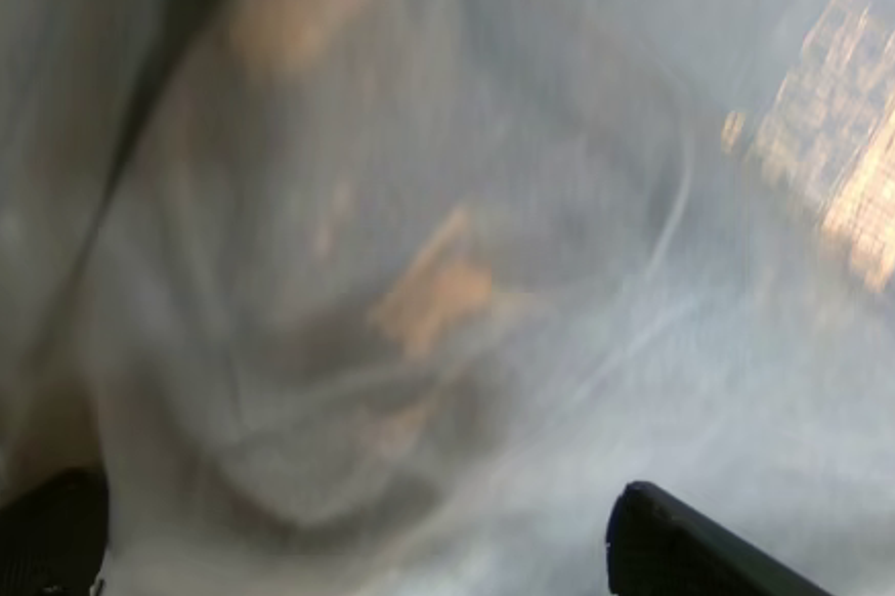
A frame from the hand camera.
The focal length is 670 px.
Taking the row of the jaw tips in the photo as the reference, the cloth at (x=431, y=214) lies above it.
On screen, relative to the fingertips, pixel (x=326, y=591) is lower.
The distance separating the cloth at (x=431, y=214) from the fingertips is 5.3 cm.
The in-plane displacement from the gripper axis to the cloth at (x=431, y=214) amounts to 1.3 cm right and 2.8 cm up.
